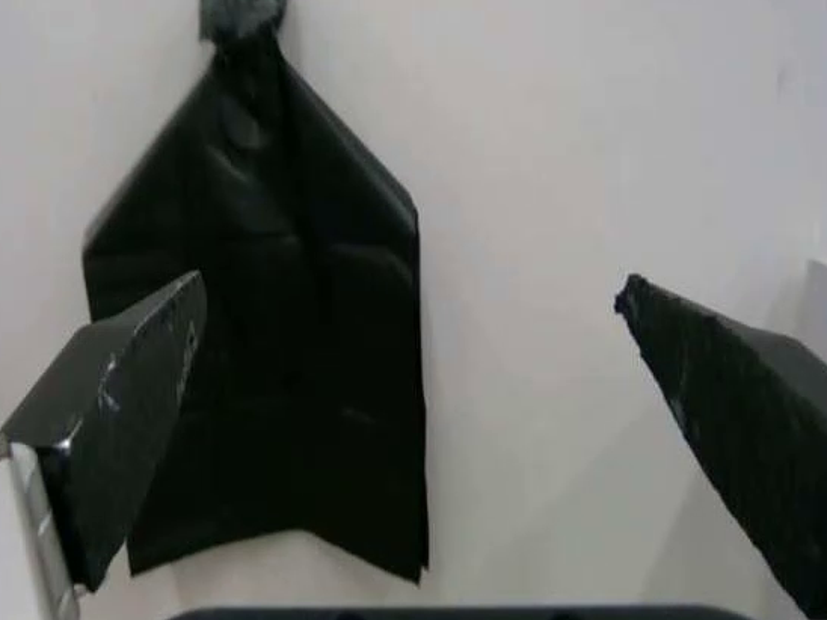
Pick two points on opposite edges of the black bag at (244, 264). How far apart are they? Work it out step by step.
Real size ≈ 28.5 cm
Endpoints: (85, 270), (418, 258)
Apparent size = √((418 - 85)² + (270 - 258)²) = 333 px
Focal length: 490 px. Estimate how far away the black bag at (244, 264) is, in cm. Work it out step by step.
Depth = focal length × real size / apparent size = 490 × 28.5 / 333 = 41.9 cm
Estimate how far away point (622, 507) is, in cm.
47.7
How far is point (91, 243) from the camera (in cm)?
42.1
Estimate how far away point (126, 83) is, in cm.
44.3
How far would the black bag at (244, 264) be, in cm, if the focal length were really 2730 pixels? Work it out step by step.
Depth = focal length × real size / apparent size = 2730 × 28.5 / 333 = 233.6 cm
